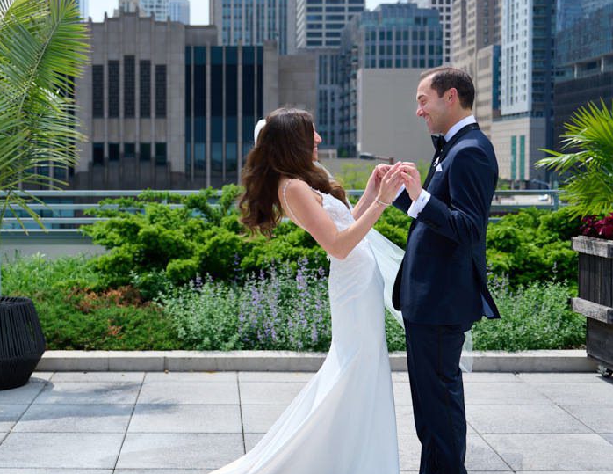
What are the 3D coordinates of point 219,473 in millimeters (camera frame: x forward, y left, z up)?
(5149, 480, -1295)

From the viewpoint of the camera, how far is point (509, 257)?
1084 centimetres

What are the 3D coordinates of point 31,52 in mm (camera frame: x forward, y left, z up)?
(8480, 2550, 1707)

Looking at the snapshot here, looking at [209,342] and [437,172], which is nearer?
[437,172]

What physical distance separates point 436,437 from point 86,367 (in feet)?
15.0

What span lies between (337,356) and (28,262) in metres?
9.31

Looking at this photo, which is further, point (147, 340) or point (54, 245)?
point (54, 245)

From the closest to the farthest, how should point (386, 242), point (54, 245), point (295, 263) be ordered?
point (386, 242)
point (295, 263)
point (54, 245)

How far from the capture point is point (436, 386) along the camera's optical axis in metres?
4.83

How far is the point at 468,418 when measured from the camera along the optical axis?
7059 millimetres

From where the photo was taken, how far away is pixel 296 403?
5.12 meters

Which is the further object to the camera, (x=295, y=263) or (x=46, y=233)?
(x=46, y=233)

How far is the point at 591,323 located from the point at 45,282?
6576 mm

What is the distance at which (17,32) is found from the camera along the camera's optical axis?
8.55 m

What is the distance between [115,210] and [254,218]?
7.46 meters

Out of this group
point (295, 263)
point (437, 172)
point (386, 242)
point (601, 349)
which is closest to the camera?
point (437, 172)

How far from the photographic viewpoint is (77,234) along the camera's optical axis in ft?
52.5

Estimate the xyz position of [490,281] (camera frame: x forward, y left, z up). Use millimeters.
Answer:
(10310, -2008, -487)

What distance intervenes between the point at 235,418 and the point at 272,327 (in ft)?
7.03

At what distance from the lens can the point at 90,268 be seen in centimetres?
1116

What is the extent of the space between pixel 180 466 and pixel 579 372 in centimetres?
449

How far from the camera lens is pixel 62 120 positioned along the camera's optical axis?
879 centimetres

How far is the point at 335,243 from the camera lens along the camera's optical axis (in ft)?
15.9
